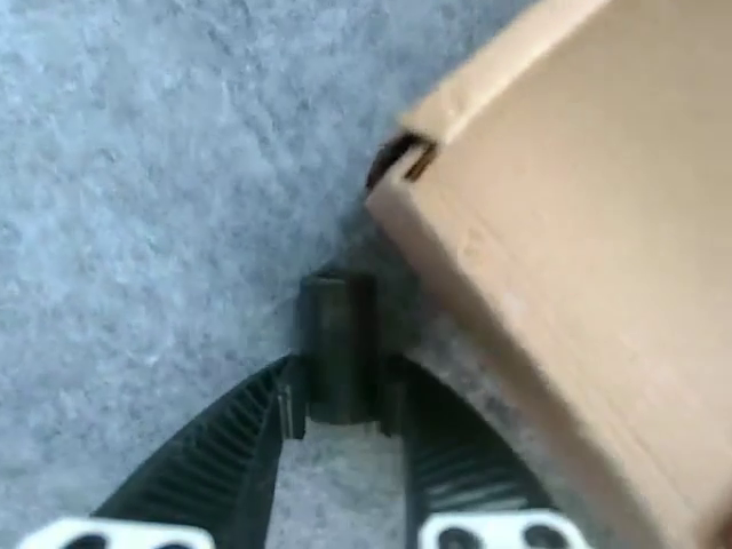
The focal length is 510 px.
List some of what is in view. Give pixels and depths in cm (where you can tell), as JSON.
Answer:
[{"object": "black sleeve", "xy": [337, 336], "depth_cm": 11.2}, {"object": "cardboard box", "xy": [572, 229]}]

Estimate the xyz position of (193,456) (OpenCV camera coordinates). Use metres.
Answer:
(-0.031, 0.031, 0.088)

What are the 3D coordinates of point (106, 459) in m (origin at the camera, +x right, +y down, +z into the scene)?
(-0.066, 0.046, 0.128)

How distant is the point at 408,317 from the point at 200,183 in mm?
61

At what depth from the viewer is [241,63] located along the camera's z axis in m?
0.125

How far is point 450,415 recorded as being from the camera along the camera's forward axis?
0.102 m

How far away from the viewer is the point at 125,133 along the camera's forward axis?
4.87 inches

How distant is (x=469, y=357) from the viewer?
131mm

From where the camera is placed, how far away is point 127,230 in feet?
0.410

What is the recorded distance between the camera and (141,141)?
124 millimetres

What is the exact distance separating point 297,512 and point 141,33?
12.4cm

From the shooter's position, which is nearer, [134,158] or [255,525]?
[255,525]

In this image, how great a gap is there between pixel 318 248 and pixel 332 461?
54 mm

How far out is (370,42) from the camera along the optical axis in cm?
12.7

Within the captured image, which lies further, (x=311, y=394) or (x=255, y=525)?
(x=311, y=394)

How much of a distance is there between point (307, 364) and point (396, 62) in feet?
0.250

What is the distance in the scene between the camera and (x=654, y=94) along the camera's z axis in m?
0.114
